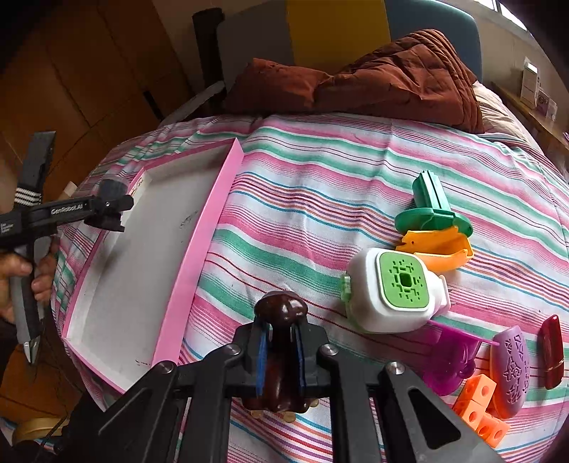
Compute the norm of the vector from pixel [347, 93] to the brown duvet located at [391, 78]. Use meters. Number only.
=> 0.083
Of pixel [210, 160] and pixel [410, 232], which lies nearer to the camera?
=> pixel [410, 232]
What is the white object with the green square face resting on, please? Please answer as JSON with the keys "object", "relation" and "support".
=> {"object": "white object with a green square face", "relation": "on", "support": "striped bedding"}
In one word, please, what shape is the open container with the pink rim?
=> Rectangular
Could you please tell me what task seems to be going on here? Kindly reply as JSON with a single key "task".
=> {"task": "picking up objects from a bed with a gripper, probably to put them in a container or take them out of it"}
